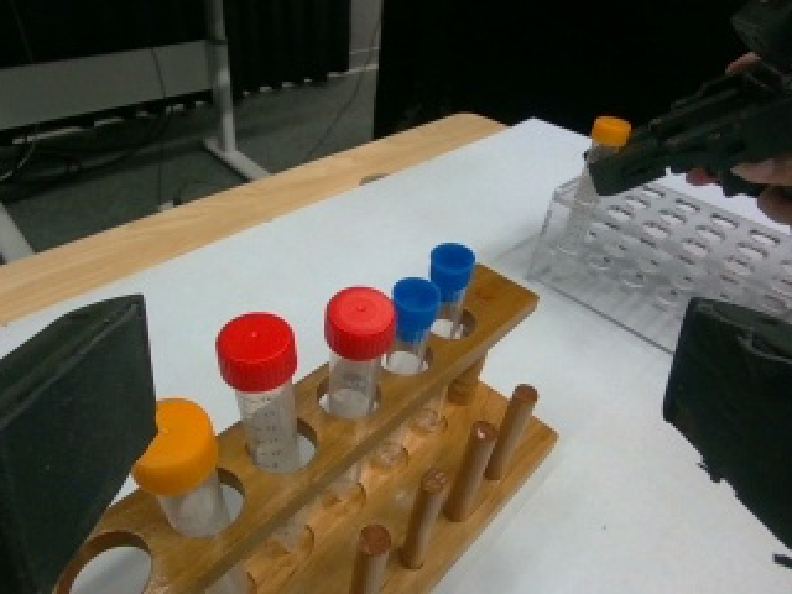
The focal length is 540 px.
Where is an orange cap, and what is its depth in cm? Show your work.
Pixel: (174, 464)
Endpoints: (164, 493), (197, 407)
Apparent size = sqrt((197 - 164)^2 + (493 - 407)^2) = 92 px
Actual size ≈ 2.1 cm
Distance = focal length * actual size / apparent size = 540 * 2.1 / 92 = 12.3 cm
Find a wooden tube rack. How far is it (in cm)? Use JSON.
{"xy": [194, 563], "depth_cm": 14.3}
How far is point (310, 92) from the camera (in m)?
2.482
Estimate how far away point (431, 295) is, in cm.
18.2
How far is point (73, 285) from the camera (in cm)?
39.1
